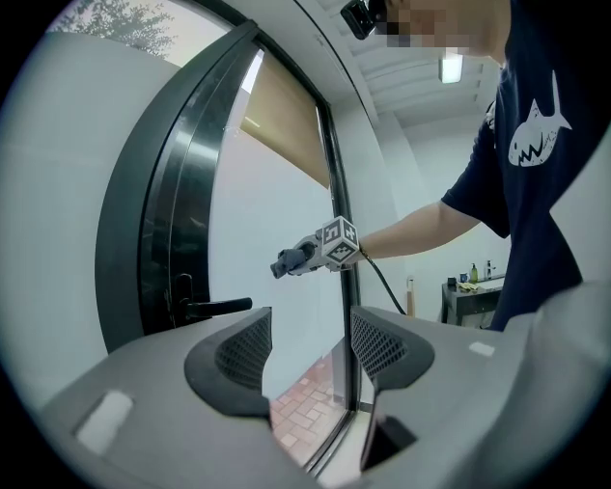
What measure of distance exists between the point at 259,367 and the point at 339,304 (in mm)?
725

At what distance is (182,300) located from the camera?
0.201 meters

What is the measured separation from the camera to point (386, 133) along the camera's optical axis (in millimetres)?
1152

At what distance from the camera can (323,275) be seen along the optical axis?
2.090 feet

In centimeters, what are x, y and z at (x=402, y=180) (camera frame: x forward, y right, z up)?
(110.1, 86.5, 57.4)

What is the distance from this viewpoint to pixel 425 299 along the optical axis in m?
0.981

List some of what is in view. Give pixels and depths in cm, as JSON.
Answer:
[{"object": "handle", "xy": [215, 308], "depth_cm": 21.3}, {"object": "cloth", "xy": [289, 259], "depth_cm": 36.6}]

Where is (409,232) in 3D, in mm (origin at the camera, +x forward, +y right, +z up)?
(296, 243, 27)

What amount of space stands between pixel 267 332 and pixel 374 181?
97.7cm

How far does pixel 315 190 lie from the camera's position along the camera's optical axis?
672mm

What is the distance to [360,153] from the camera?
0.869 m

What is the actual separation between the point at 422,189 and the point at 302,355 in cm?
147.9

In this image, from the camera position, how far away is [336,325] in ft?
2.222

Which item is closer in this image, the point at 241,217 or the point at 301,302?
the point at 241,217

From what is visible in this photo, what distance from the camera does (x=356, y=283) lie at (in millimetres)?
834

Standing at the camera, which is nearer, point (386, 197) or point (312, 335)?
point (312, 335)

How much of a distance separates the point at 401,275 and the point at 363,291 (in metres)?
0.241

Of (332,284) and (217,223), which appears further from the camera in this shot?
(332,284)
